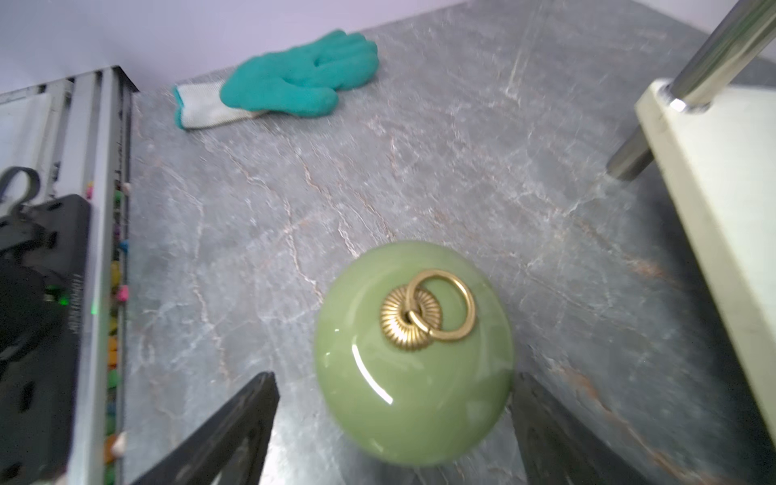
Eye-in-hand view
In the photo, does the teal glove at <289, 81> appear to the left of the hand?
yep

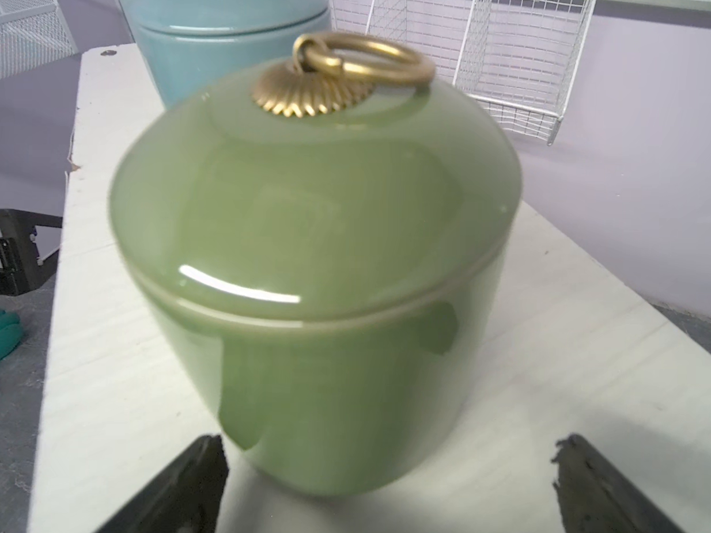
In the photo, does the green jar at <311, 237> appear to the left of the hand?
yep

